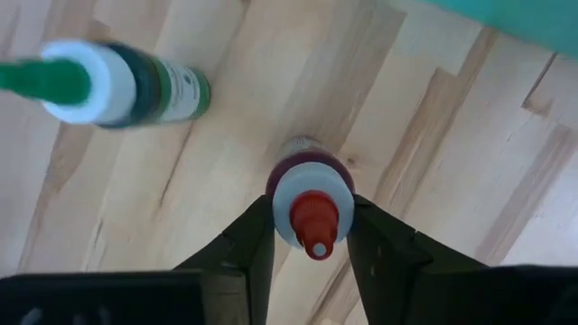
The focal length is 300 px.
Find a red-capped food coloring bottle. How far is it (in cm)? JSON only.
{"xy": [311, 203], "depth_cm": 8.9}
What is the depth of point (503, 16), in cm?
16.9
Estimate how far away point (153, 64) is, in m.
0.121
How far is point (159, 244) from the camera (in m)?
0.208
